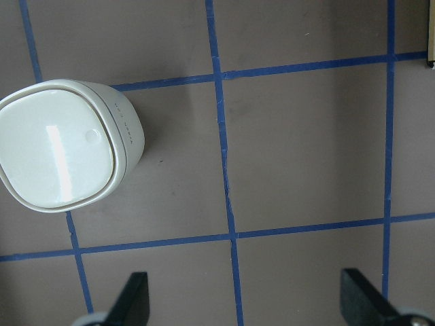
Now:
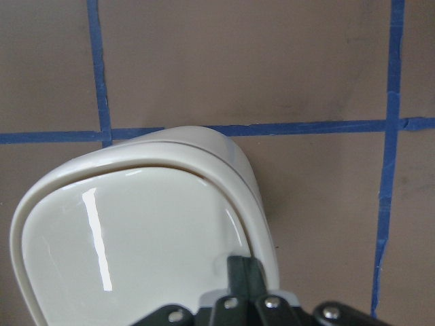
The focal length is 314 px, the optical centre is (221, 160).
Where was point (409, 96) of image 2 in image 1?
[224, 58]
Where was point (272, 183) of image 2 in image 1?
[152, 119]
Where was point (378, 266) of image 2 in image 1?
[225, 167]
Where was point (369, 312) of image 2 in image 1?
[224, 197]
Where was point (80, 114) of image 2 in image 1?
[24, 84]
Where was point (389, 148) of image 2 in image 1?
[218, 91]
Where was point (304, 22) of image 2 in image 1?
[156, 17]
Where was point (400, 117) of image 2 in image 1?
[221, 71]
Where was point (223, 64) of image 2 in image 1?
[111, 45]
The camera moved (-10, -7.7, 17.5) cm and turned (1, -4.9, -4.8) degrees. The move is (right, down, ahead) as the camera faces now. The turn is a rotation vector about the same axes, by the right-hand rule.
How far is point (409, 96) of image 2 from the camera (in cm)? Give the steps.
Same point in image 1: (224, 58)
Lens distortion: small
Corrected for the turn = (224, 58) rotated by (-1, 4.9, 4.8) degrees = (259, 65)
Shift in x = 259 - 409 = -150 px
Pixels from centre = 259 - 221 = 38 px
Depth = (focal length × move right - pixels from centre × move ahead) / shift = (314 × (-10) - 38 × 17.5) / (-150) = (-3140 - 665) / (-150) = -3805 / (-150) = 25.4 cm
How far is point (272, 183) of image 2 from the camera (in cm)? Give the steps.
Same point in image 1: (152, 119)
Lens distortion: small
Corrected for the turn = (152, 119) rotated by (-1, 4.9, 4.8) degrees = (183, 121)
Shift in x = 183 - 272 = -89 px
Pixels from centre = 183 - 221 = -38 px
Depth = (focal length × move right - pixels from centre × move ahead) / shift = (314 × (-10) - (-38) × 17.5) / (-89) = (-3140 - (-665)) / (-89) = -2475 / (-89) = 27.8 cm
